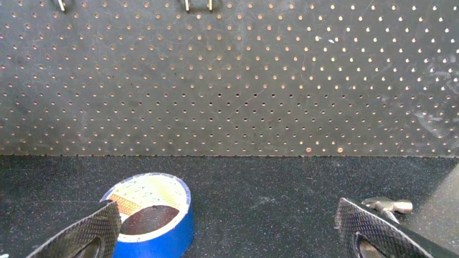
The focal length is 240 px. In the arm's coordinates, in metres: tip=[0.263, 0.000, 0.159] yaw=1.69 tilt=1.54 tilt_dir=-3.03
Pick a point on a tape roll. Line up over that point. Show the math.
Tape roll: pixel (148, 190)
Where the gripper would land: below the image
Offset right in the image ≈ -0.095 m
Offset up in the image ≈ 0.134 m
Image right, in the arm's axes = (cos(yaw), sin(yaw)) = (cos(1.69), sin(1.69)) = (-0.119, 0.993)
Image up, in the arm's axes = (-sin(yaw), cos(yaw)) = (-0.993, -0.119)
Move = offset right * image right + offset up * image up = -0.095 * (-0.119, 0.993) + 0.134 * (-0.993, -0.119) = (-0.122, -0.110) m
New position = tip + move = (0.263, 0.000) + (-0.122, -0.110) = (0.141, -0.110) m
Distance to move = sqrt((-0.122)^2 + (-0.110)^2) = 0.164 m
Lined up before moving (within 0.02 m)? 0.164 >= 0.02, so no
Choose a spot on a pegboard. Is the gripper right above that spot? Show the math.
Pegboard: pixel (259, 77)
Where the gripper would land: below the image
Offset right in the image ≈ 0.040 m
Offset up in the image ≈ 0.250 m
Image right, in the arm's axes = (cos(yaw), sin(yaw)) = (cos(1.69), sin(1.69)) = (-0.119, 0.993)
Image up, in the arm's axes = (-sin(yaw), cos(yaw)) = (-0.993, -0.119)
Move = offset right * image right + offset up * image up = 0.040 * (-0.119, 0.993) + 0.250 * (-0.993, -0.119) = (-0.253, 0.010) m
New position = tip + move = (0.263, 0.000) + (-0.253, 0.010) = (0.010, 0.010) m
Distance to move = sqrt((-0.253)^2 + 0.010^2) = 0.253 m
Lined up (within 0.02 m)? 0.253 >= 0.02, so no
